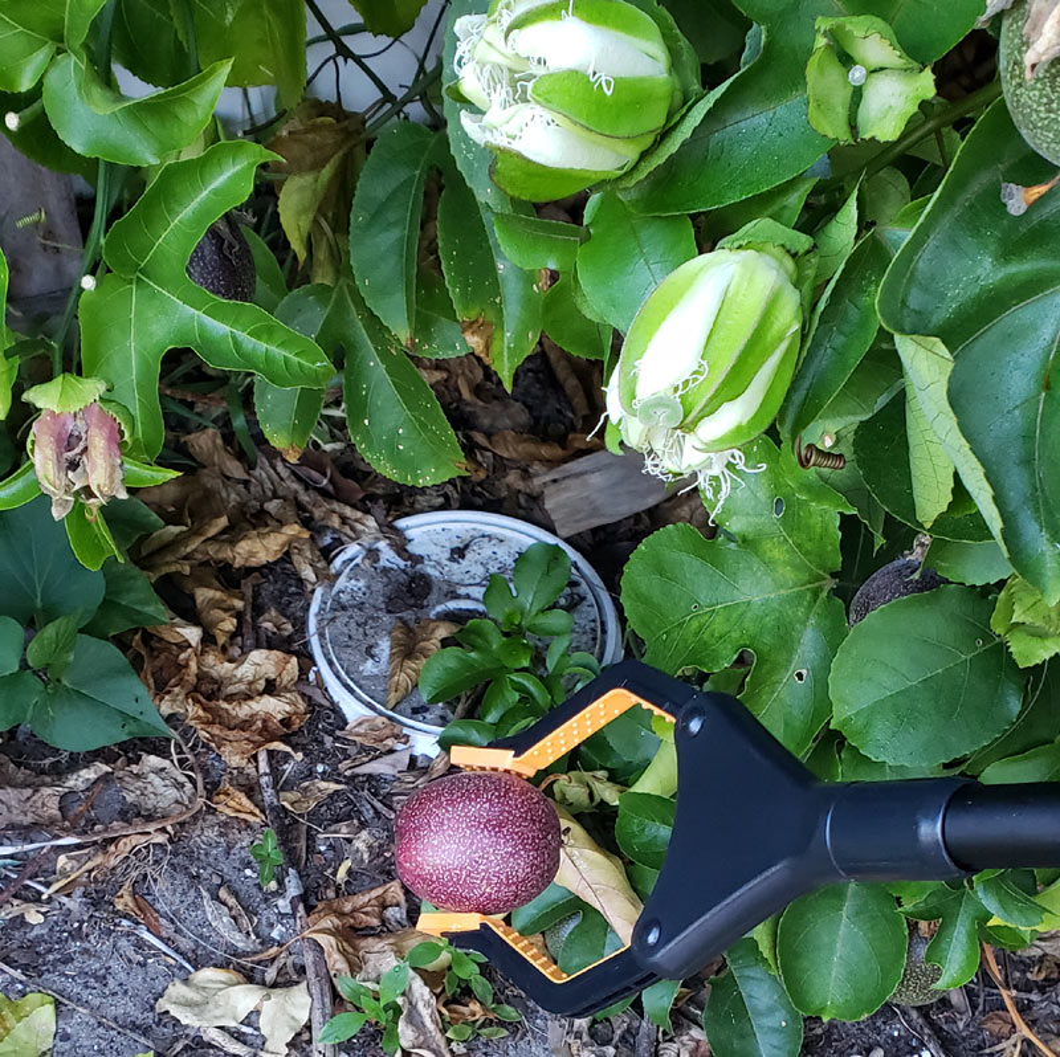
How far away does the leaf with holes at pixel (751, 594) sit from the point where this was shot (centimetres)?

It's about 54.9 centimetres away.

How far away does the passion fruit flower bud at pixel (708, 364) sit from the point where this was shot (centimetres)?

It's about 39.1 centimetres away.

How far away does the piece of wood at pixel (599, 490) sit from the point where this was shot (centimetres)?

It's about 78.4 centimetres away.

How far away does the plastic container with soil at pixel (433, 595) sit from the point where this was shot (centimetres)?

It's about 77.0 centimetres away.

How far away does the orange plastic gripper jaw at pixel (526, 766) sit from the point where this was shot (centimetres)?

It's about 58.7 centimetres away.

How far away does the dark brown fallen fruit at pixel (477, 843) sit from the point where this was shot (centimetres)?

It's about 56.8 centimetres away.

